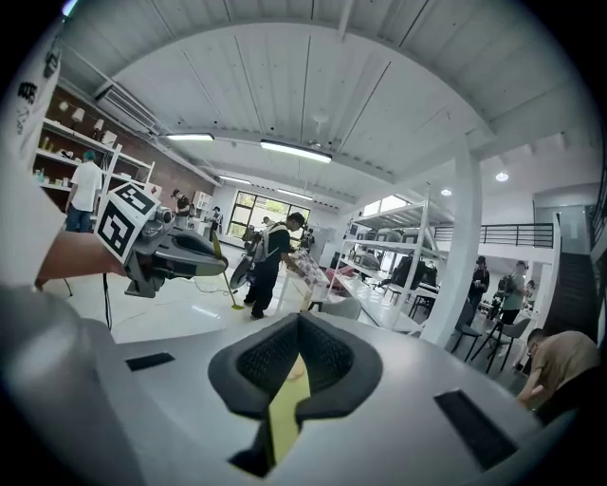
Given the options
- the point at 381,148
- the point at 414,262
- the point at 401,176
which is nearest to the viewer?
the point at 414,262

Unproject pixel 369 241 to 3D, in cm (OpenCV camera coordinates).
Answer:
(99.8, 2.3, 202.6)

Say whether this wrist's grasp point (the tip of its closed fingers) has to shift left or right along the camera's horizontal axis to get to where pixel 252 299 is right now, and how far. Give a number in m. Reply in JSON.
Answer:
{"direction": "left", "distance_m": 0.794}

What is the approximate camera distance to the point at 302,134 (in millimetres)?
2091

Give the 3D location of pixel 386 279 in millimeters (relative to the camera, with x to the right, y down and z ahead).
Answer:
(911, 430, 1399)

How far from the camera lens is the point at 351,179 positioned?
317.6 centimetres

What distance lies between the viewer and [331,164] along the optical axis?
9.076ft

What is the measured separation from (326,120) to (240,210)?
13.593 feet

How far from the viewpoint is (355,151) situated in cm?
215.1

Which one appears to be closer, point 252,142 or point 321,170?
point 252,142

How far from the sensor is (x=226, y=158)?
3.554m

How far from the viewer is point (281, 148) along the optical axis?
2.043m

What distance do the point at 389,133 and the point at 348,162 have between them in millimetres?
929

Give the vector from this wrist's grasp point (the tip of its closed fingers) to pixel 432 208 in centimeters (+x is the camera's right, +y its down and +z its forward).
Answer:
(133.6, -37.9, 105.2)

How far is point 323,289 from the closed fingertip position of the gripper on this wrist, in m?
1.877

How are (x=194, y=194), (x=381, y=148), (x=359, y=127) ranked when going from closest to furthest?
(x=359, y=127) < (x=381, y=148) < (x=194, y=194)

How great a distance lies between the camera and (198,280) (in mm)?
2209

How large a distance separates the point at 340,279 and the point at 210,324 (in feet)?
7.502

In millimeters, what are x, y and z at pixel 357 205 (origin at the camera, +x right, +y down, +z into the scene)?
(1658, -1054, 4146)

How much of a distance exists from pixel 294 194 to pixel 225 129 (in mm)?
2621

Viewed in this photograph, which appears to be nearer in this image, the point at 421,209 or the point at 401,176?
the point at 421,209

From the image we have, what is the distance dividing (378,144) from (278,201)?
353.3 centimetres

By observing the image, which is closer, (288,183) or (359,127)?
(359,127)

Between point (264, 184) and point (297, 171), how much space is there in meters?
1.485

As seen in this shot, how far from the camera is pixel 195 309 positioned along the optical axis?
149.2 centimetres

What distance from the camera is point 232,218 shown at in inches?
185.73

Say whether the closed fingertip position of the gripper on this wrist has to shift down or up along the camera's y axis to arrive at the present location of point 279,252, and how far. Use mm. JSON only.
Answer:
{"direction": "down", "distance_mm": 99}
